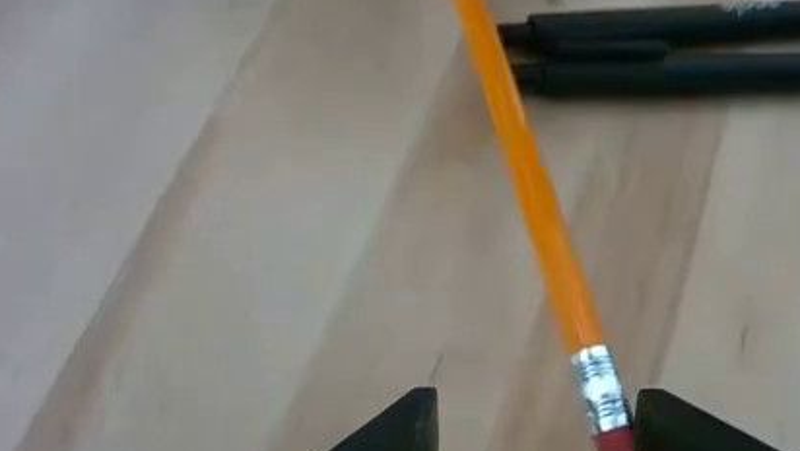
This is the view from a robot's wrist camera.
[request] A list sorted from nearest to farthest from the camera puts the black pen near (707, 74) before the pink eraser near (614, 442). Is that order wrong or correct?
[reply] wrong
[request] Would a student be correct in claiming the camera is closer to the black pen near (707, 74) than to the pink eraser near (614, 442)?
[reply] no
[request] If the black pen near (707, 74) were pushed to the left in the image, would it end up nearer the photo's centre?
[reply] yes
